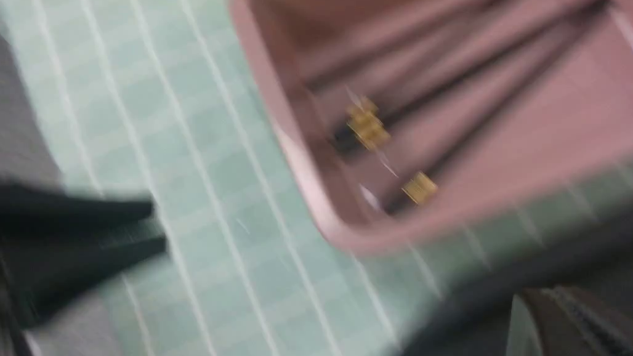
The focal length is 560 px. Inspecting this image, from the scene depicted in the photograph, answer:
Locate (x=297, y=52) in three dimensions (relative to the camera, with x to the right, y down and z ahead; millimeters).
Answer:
(-14, -96, 428)

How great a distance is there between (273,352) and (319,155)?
0.451 feet

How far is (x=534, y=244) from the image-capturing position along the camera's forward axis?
375 millimetres

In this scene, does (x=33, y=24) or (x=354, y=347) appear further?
(x=33, y=24)

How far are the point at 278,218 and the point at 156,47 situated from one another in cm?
18.2

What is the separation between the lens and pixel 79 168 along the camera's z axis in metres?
0.433

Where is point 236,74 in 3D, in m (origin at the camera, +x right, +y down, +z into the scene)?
(-0.063, -0.081, 0.441)

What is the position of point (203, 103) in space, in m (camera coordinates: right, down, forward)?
(-0.088, -0.058, 0.438)

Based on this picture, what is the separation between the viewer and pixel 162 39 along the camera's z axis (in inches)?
18.22

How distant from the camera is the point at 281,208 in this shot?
40.3 cm

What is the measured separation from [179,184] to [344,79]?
0.148m

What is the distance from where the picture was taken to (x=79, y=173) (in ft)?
1.416

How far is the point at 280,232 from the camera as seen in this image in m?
0.398

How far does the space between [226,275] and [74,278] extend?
14.1 cm

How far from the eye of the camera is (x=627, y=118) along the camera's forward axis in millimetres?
389

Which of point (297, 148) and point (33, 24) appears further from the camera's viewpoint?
point (33, 24)

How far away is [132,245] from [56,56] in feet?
0.848

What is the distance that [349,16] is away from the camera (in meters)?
0.414

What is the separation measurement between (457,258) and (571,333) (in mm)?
290

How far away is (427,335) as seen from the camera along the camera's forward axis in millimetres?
363

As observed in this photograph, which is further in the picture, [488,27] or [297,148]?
[488,27]
